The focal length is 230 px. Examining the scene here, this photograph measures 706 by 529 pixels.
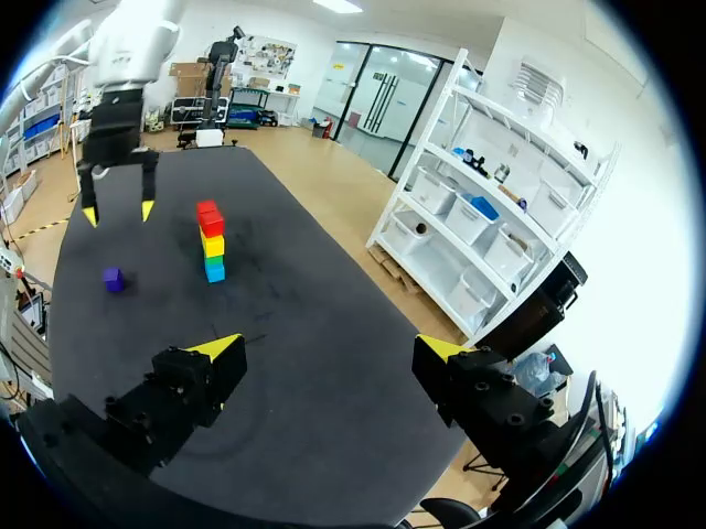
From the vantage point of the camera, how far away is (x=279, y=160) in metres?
2.605

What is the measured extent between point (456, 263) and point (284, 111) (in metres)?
3.919

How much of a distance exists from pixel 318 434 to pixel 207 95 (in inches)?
116.82

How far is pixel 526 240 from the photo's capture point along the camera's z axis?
1.282m

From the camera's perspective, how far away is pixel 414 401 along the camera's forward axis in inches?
12.93

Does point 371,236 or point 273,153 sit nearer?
point 371,236

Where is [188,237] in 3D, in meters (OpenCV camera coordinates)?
(-0.318, -0.041, 0.421)

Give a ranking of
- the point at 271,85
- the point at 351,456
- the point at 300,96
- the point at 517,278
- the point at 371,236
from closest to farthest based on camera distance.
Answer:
the point at 351,456
the point at 517,278
the point at 371,236
the point at 271,85
the point at 300,96

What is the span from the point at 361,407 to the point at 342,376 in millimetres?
59

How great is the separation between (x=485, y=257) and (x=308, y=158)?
252.6 cm

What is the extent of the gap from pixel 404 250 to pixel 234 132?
9.981ft

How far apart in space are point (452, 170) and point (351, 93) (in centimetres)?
280.6

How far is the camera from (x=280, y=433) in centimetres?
23.5

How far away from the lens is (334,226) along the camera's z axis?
1966mm

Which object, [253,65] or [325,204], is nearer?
[325,204]

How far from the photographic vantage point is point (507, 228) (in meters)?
1.317

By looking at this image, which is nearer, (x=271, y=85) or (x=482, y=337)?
(x=482, y=337)

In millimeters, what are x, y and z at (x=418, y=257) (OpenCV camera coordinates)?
(623, 4, 1737)

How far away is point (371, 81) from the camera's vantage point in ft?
9.862

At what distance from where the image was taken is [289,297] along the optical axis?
1.358 feet

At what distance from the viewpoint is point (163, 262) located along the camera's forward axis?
355 millimetres

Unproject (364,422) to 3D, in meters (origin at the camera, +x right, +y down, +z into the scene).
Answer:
(0.039, 0.246, 0.281)

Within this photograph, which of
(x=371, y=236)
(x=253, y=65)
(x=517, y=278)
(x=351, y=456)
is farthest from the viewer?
(x=253, y=65)
